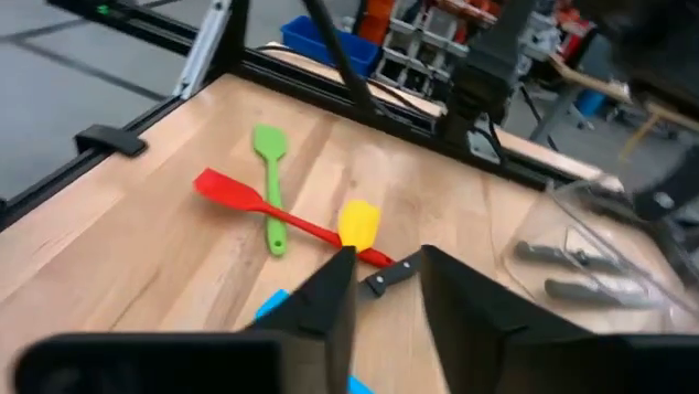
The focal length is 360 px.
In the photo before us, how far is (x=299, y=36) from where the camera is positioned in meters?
1.992

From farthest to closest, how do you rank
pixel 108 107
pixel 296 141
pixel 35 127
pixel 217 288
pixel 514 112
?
pixel 514 112 > pixel 108 107 > pixel 35 127 > pixel 296 141 > pixel 217 288

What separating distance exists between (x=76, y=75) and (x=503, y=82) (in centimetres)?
207.3

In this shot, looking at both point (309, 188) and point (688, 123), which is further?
point (309, 188)

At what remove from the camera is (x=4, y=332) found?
8.52 inches

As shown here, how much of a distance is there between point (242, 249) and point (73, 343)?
0.288 m

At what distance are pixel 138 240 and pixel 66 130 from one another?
5.167ft

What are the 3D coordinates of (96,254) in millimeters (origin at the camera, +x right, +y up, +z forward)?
(-193, -44, 269)

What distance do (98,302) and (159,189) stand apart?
0.121 metres

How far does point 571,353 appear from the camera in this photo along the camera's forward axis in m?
0.042

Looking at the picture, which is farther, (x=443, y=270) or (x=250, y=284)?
(x=250, y=284)

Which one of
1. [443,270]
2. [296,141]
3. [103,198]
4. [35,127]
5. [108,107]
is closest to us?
[443,270]

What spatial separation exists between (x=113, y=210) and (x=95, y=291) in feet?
0.264

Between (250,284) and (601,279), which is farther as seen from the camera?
(601,279)

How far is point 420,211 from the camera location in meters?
0.432

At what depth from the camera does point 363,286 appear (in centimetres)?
30.2

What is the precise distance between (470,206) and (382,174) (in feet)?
0.413

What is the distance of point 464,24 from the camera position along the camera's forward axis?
6.288ft

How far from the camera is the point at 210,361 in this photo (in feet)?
0.114

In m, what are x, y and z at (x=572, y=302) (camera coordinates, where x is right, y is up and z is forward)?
(0.248, -0.117, 0.387)

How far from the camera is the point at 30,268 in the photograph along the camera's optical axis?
0.248 meters

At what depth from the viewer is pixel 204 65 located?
473 mm

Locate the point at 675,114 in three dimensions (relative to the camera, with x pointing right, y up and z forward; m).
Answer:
(0.178, 0.045, 0.190)
